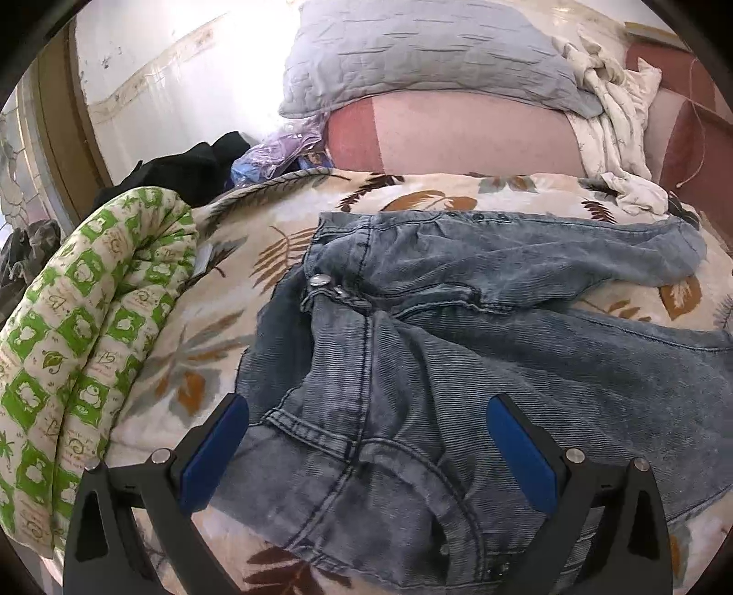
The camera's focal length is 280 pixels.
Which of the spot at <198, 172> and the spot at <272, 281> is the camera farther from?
The spot at <198, 172>.
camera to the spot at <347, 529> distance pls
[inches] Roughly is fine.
4 inches.
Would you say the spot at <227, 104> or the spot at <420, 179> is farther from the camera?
The spot at <227, 104>.
